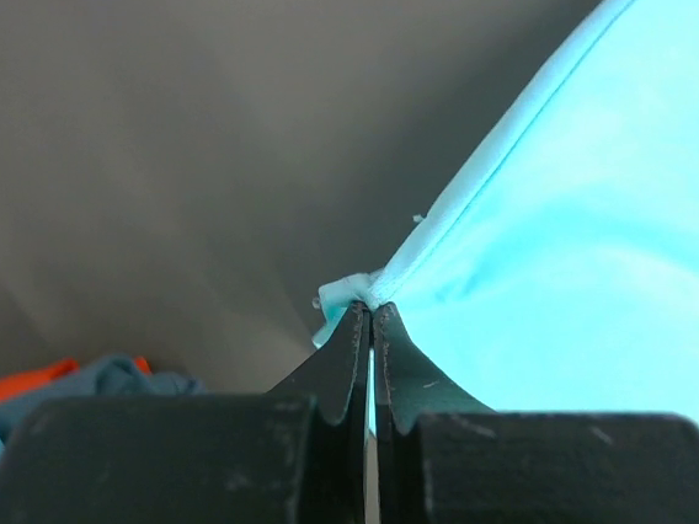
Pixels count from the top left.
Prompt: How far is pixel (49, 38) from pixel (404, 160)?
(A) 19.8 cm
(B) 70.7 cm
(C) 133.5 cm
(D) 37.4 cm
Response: (A) 19.8 cm

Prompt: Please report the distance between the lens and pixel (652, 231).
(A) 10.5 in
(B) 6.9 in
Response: (A) 10.5 in

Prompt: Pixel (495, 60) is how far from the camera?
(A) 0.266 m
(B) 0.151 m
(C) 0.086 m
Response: (A) 0.266 m

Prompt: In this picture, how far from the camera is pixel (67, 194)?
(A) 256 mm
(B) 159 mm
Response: (A) 256 mm

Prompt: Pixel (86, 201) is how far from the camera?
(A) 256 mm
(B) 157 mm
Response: (A) 256 mm

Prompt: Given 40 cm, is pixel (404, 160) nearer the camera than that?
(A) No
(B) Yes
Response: (B) Yes

